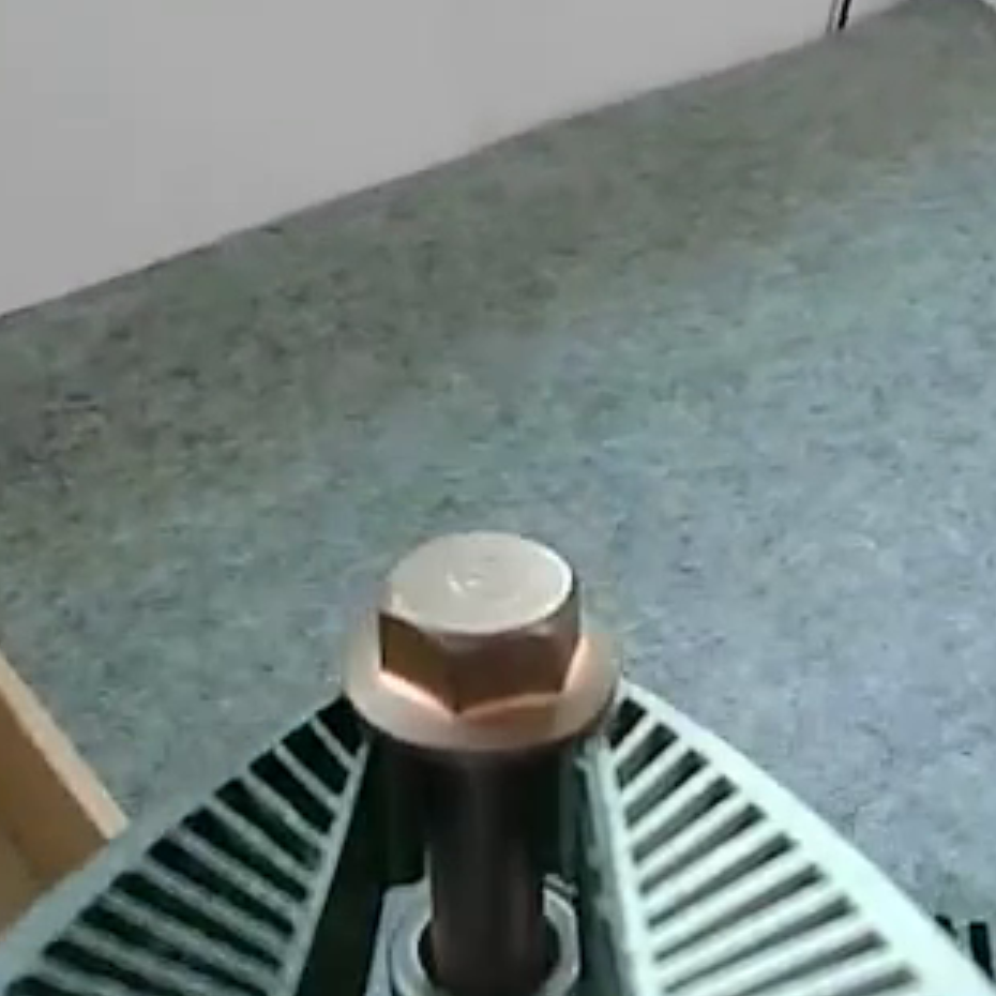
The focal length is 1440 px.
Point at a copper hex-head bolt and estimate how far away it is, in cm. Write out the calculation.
Location: (480, 669)
Edge pixels: (430, 894), (513, 537)
Span in pixels = √((513 − 430)² + (894 − 537)²) = 367 px
True span ≈ 3.1 cm
Distance = focal length × true span ÷ span in pixels = 1440 × 3.1 ÷ 367 = 12.2 cm
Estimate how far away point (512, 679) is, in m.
0.11
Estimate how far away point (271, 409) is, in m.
0.41
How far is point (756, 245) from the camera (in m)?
0.51
